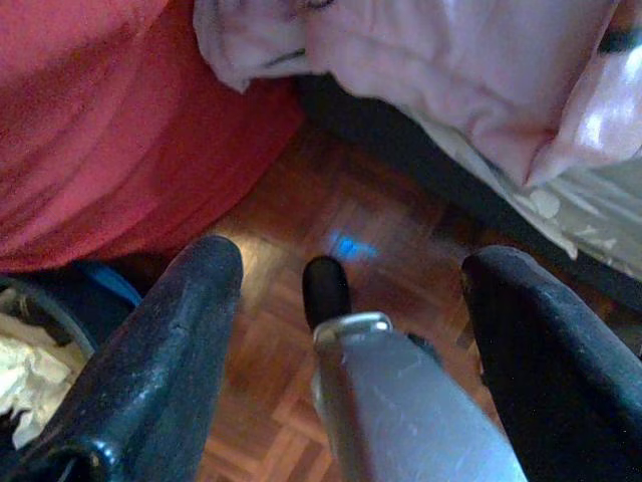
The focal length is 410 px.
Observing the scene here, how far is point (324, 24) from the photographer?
25.8 centimetres

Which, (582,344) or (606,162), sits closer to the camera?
(582,344)

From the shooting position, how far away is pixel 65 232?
0.332 m

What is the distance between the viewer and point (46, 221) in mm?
293

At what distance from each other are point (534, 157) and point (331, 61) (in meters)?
0.145

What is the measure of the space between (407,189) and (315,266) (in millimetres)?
194

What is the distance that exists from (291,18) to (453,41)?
0.119m

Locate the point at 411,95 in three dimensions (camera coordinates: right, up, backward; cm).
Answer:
(6.2, 9.7, -27.4)

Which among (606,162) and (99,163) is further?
(99,163)

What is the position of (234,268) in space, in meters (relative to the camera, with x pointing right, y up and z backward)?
(-0.019, -0.007, -0.091)

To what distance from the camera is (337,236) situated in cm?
65.5

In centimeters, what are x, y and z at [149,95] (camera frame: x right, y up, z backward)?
(-13.6, 11.5, -32.3)

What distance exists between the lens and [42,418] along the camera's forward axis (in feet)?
1.552

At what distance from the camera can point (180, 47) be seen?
33.3 cm

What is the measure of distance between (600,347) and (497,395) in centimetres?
2.7

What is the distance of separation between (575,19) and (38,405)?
1.991 ft

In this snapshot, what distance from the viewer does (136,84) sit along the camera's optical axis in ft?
1.004

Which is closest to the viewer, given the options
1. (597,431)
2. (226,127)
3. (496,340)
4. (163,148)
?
(597,431)

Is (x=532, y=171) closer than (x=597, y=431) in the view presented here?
No

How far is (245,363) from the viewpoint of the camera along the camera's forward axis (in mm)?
655

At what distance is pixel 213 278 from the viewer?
0.078m

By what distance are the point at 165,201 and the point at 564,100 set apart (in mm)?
362

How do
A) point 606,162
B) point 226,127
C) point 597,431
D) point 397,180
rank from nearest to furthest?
point 597,431 < point 606,162 < point 226,127 < point 397,180
